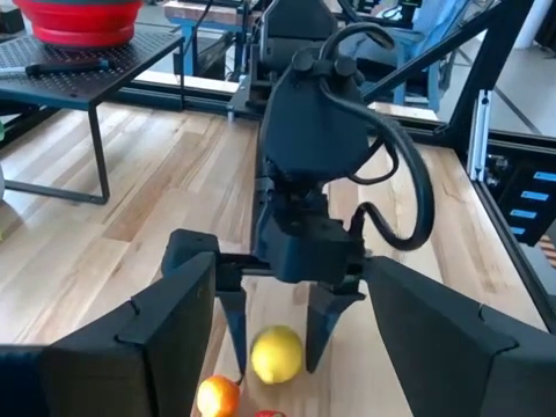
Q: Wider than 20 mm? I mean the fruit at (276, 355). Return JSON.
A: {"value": true}
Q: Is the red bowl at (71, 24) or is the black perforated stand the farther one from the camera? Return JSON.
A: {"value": "red bowl"}
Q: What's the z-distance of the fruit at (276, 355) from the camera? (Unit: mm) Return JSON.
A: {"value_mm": 290}
